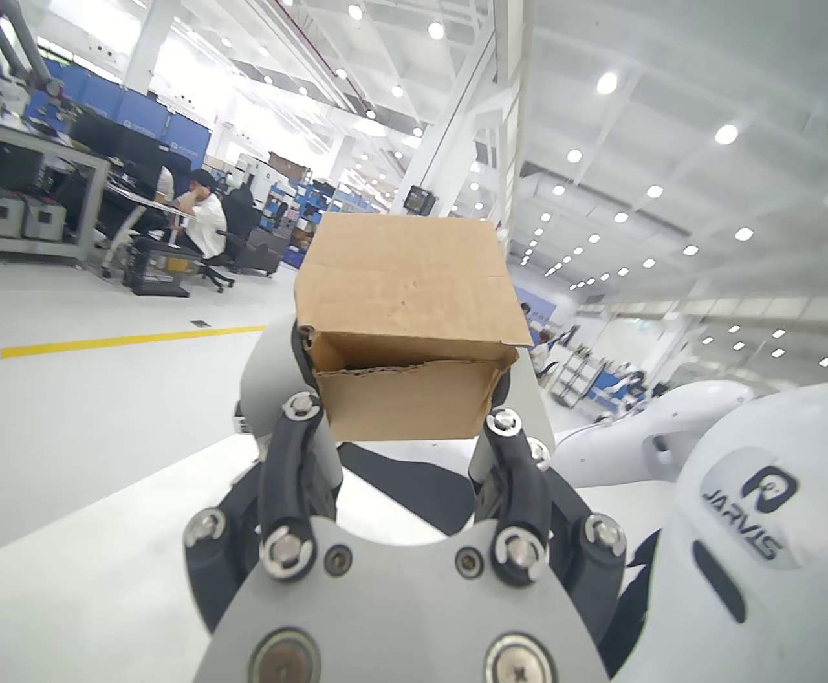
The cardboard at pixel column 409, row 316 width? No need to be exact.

about 8 centimeters

